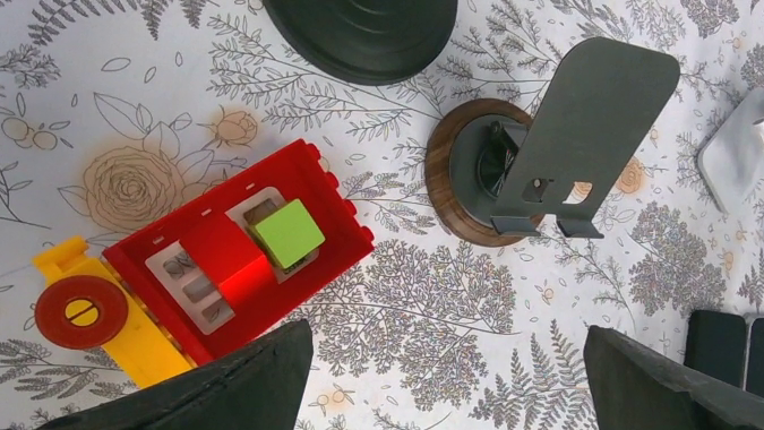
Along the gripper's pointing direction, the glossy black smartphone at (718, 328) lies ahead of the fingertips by 15.4 centimetres.
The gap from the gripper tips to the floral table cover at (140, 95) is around 19.6 centimetres.
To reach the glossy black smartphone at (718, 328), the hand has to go right.
